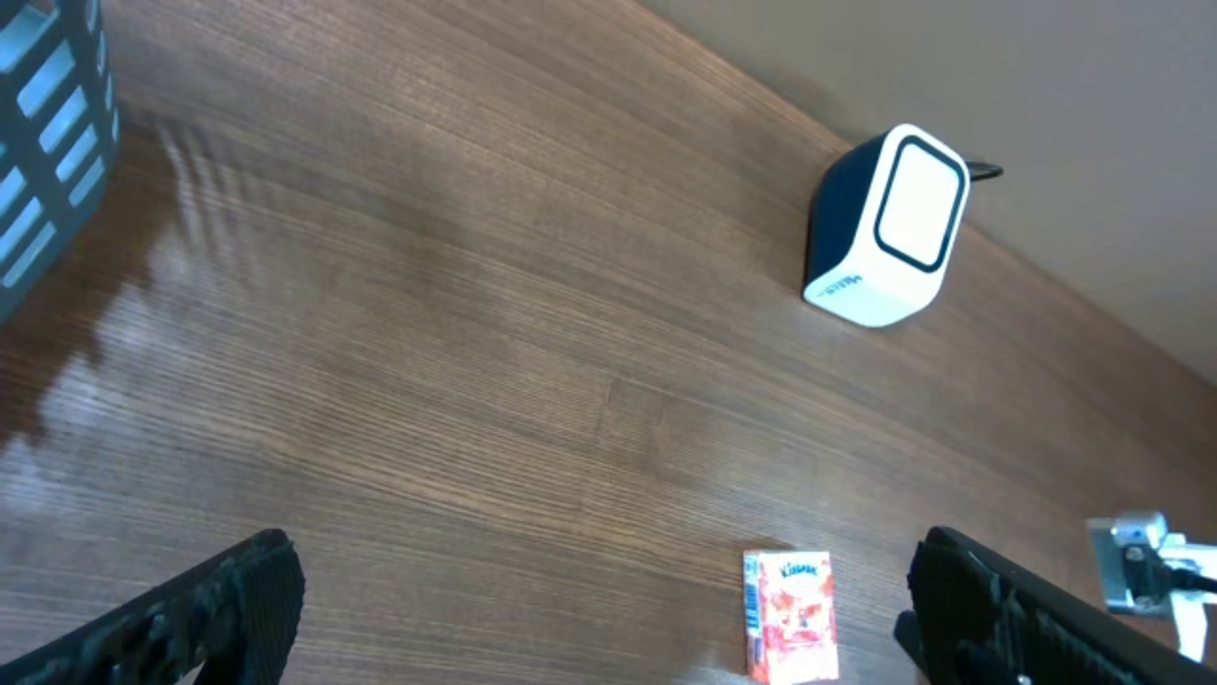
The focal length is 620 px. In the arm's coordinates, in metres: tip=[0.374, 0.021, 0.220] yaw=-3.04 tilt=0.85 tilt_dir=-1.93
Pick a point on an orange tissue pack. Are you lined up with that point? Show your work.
Orange tissue pack: at (788, 577)
Spot straight below the gripper: (388, 532)
Gap right in the image ~ 0.238 m
Gap up in the image ~ -0.026 m
Image right, in the arm's axes = (cos(yaw), sin(yaw)) = (cos(-3.04), sin(-3.04)) = (-0.995, -0.101)
Image up, in the arm's axes = (-sin(yaw), cos(yaw)) = (0.101, -0.995)
Move = gap right * image right + gap up * image up = 0.238 * (-0.995, -0.101) + (-0.026) * (0.101, -0.995) = (-0.239, 0.002) m
Target = tip + move = (0.374, 0.021) + (-0.239, 0.002) = (0.135, 0.023) m
Length of the move = sqrt((-0.239)**2 + 0.002**2) = 0.239 m
Lined up (within 0.02 m)? 0.239 >= 0.02, so no
